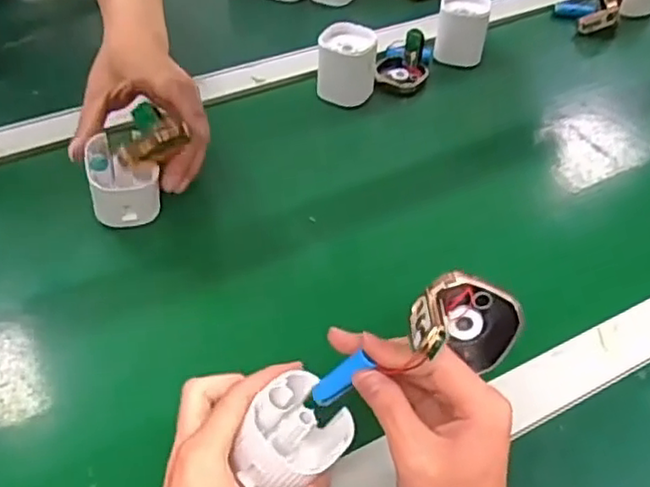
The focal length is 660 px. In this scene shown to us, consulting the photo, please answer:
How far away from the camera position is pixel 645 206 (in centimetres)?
121.6

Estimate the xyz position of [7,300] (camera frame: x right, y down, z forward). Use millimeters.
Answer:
(-247, 44, 516)

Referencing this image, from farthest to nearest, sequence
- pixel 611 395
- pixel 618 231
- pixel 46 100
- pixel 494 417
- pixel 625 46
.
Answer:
pixel 618 231
pixel 625 46
pixel 46 100
pixel 611 395
pixel 494 417

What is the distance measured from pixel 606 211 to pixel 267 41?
29.58 inches

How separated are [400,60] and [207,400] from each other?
49.3 centimetres

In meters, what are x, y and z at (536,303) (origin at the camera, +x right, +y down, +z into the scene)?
(0.445, 0.128, 1.401)

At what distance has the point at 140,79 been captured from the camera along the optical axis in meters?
0.52

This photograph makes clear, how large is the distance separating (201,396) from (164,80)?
0.25 m

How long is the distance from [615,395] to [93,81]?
469 millimetres

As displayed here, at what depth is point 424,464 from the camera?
335 millimetres

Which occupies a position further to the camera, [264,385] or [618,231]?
[618,231]

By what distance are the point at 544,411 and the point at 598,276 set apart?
36.73 inches

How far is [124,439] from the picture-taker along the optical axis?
0.50m

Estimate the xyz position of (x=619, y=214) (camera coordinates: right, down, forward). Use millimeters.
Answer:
(555, -55, 1251)

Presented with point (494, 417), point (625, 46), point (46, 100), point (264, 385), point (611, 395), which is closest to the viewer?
point (494, 417)

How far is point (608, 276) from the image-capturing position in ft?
4.22

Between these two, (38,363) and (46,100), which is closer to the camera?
(38,363)

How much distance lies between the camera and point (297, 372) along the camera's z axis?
38.7cm

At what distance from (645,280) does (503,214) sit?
0.28 meters

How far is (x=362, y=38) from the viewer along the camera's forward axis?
2.251 feet

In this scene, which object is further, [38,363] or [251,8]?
[251,8]

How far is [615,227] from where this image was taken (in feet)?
4.12

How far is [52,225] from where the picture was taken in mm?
568
